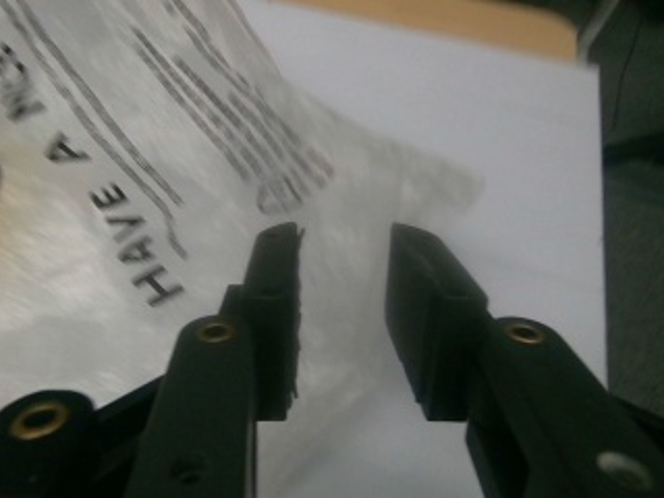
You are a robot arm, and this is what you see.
the plastic bag at 77,258 camera depth	7 in.
the point at 422,476 camera depth	6 in.
the point at 482,245 camera depth	8 in.
the point at 223,469 camera depth	2 in.
the point at 648,104 camera depth	53 in.
the point at 310,183 camera depth	8 in.
